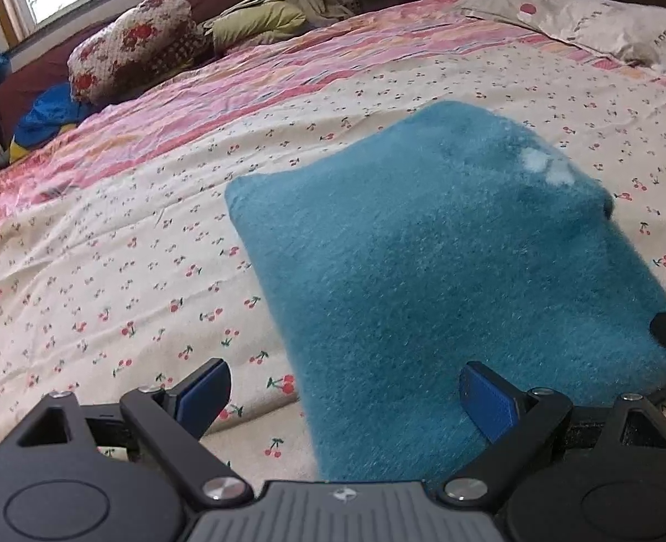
Is a cherry-print bedsheet in the frame?
Yes
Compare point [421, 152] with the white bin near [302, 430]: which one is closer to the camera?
There isn't a white bin in this view.
Where in the image can you see a pillow?
[605, 19]
Where in the image can you see the folded teal fleece garment?
[440, 263]
Work out how far point [564, 316] is from the camera's viewpoint. [m]
Approximately 0.164 m
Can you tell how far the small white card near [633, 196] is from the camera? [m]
I'd need a view that shows the small white card, and this one doesn't.
